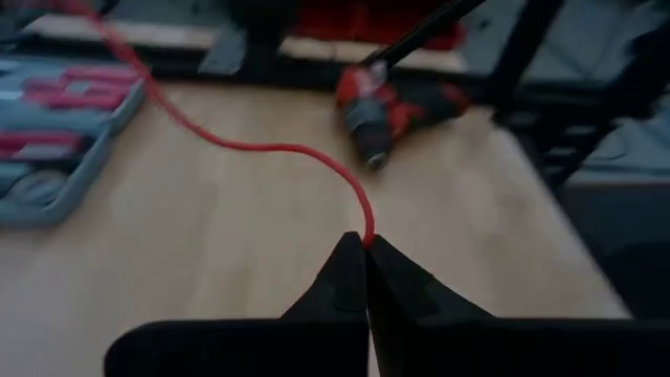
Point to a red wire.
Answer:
(313, 155)

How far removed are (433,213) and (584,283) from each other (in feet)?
0.500

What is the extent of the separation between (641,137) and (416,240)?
2570 millimetres

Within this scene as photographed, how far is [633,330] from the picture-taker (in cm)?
3.6

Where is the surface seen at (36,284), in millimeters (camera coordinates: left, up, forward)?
(232, -72, 259)

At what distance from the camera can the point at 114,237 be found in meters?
0.295

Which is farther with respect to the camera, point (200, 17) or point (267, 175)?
point (200, 17)

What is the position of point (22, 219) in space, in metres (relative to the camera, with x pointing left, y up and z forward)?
(0.264, -0.024, 0.282)

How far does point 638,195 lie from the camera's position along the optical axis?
1.685 metres

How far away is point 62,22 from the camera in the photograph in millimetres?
555

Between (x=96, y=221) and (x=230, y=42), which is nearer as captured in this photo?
(x=96, y=221)

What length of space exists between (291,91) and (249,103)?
0.223ft

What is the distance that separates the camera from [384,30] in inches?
69.59

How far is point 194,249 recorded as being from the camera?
296 millimetres

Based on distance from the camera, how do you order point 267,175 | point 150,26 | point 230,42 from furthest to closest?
point 150,26
point 230,42
point 267,175

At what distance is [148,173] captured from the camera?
352 millimetres

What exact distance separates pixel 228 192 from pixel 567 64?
10.511 ft

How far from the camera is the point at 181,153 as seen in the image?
37.9cm
